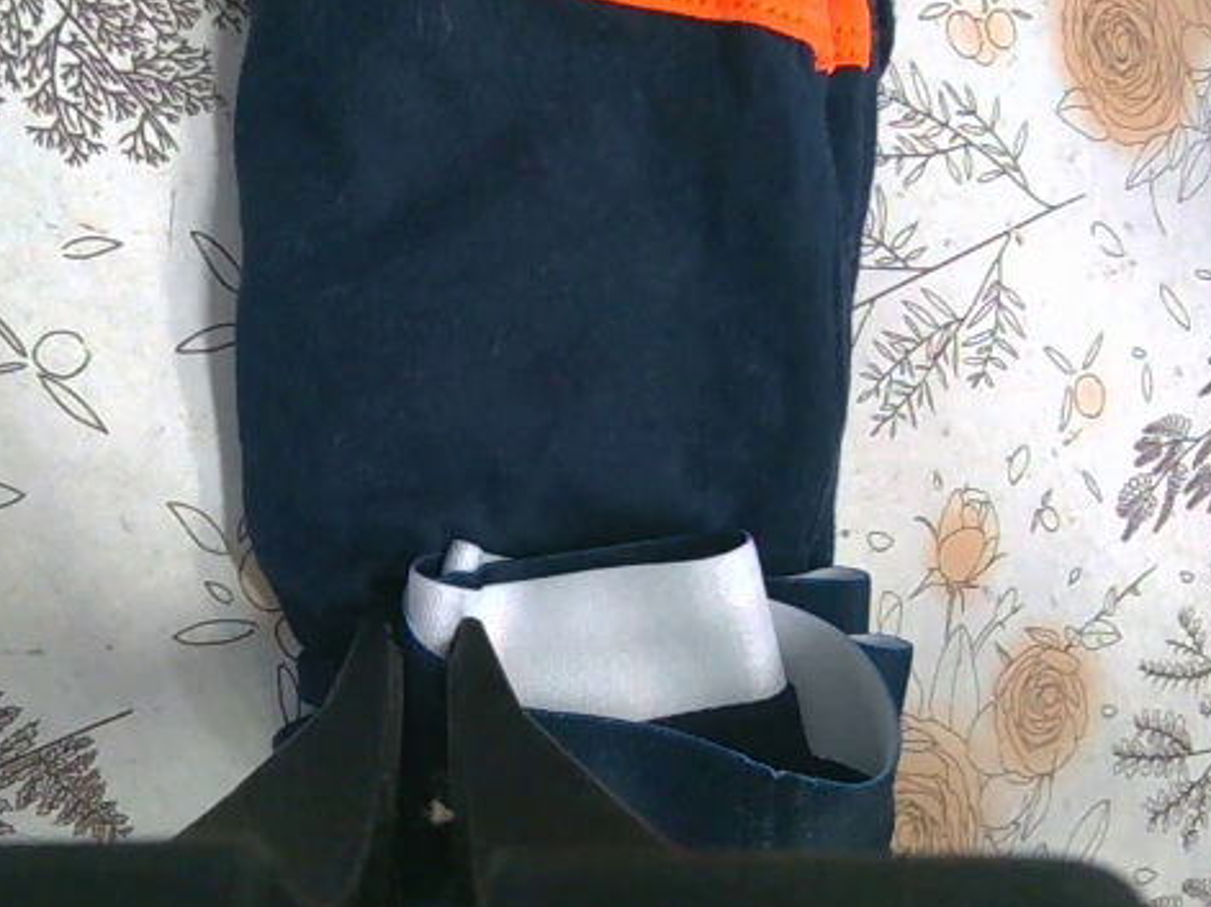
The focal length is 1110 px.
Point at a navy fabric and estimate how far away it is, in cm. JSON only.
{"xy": [554, 173], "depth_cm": 14.4}
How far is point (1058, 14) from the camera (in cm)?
22.5
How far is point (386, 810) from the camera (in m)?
0.087
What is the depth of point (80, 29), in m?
0.147
